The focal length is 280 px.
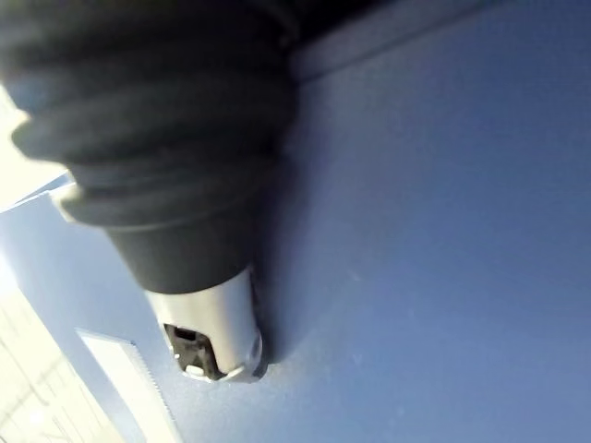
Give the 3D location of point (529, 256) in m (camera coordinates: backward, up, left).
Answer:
(-0.066, -0.006, -0.058)

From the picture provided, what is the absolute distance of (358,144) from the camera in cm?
7.3

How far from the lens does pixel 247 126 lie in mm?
69

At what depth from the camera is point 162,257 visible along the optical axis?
8.0 cm

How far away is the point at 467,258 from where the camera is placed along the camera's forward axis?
2.80 inches

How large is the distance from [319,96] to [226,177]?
0.032 m

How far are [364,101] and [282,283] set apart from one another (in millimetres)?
66

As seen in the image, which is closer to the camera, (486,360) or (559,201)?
(559,201)

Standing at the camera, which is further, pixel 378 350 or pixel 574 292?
pixel 378 350

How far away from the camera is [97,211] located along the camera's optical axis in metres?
0.073

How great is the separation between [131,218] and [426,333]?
10.8 centimetres

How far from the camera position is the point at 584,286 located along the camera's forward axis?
63 millimetres

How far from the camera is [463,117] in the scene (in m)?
0.061

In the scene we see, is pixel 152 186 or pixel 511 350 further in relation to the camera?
pixel 511 350

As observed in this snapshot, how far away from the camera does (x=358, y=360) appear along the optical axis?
0.379 ft

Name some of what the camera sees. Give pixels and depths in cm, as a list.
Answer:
- blue cover [443, 232]: 7.2 cm

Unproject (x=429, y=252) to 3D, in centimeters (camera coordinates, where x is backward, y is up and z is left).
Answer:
(-7.9, -0.6, -4.0)

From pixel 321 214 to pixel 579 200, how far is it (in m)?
0.059
